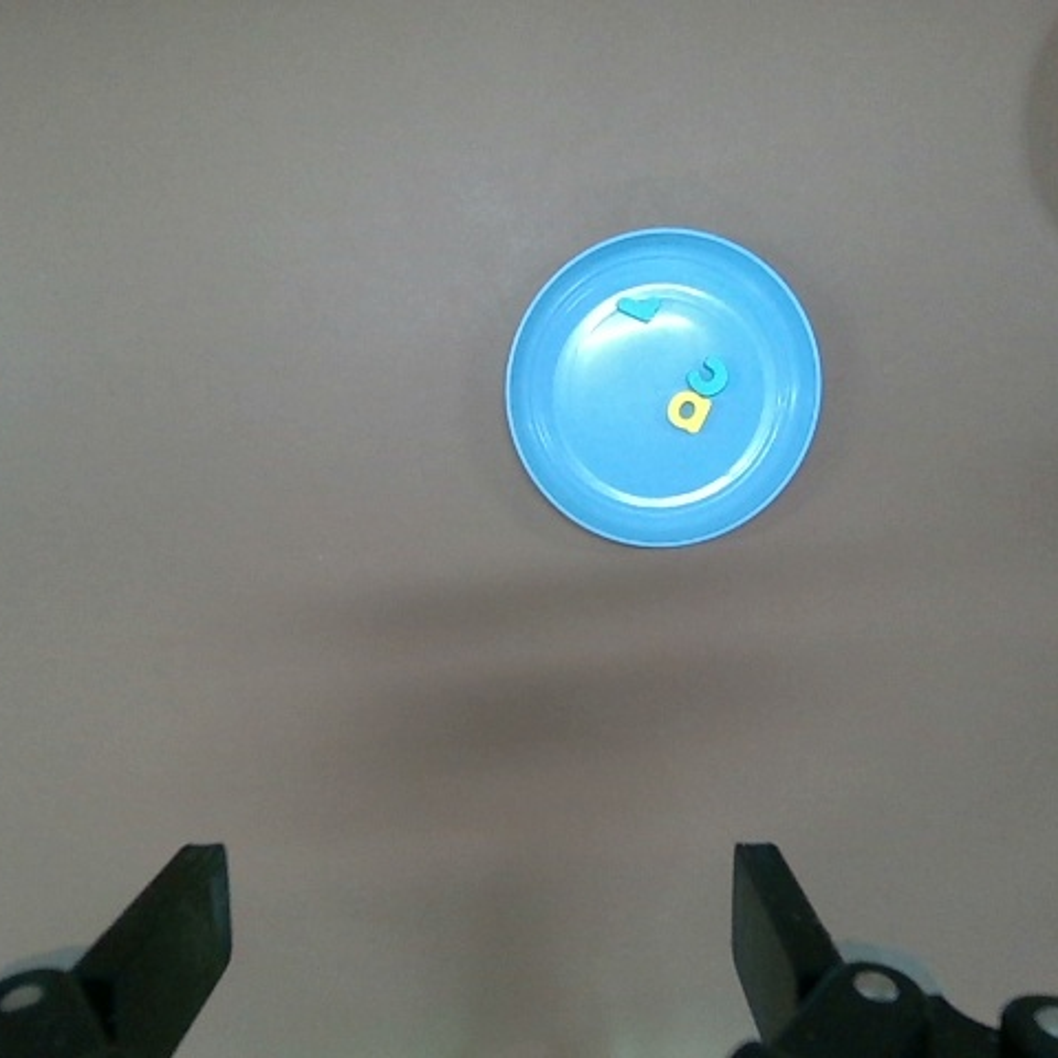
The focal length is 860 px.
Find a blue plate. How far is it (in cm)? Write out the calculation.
Position in the image: (666, 358)
Opposite edges: (664, 230), (664, 545)
Span in the image = 545 - 230 = 315 px
Physical span ≈ 19.6 cm
Depth = focal length × physical span / span in the image = 860 × 19.6 / 315 = 53.5 cm
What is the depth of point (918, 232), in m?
0.538
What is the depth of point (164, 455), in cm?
56.8
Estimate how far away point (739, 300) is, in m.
0.536
